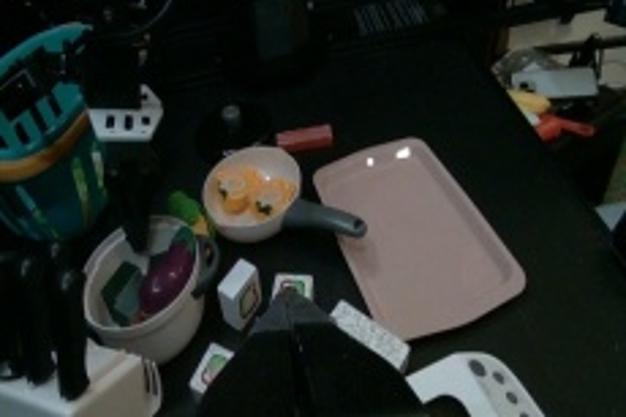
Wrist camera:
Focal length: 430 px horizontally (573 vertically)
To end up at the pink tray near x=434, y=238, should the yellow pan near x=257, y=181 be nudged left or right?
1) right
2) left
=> 1)
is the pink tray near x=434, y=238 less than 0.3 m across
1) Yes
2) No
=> 1)
